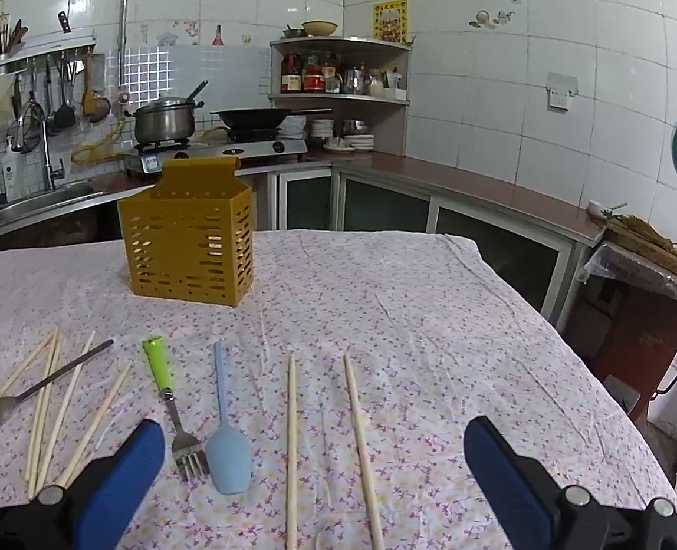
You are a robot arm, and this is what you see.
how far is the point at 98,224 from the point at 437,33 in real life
180.6 centimetres
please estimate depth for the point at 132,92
132.0 centimetres
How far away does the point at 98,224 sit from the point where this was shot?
108.6 centimetres
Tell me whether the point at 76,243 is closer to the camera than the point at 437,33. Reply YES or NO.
YES
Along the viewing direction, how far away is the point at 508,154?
150.7 centimetres
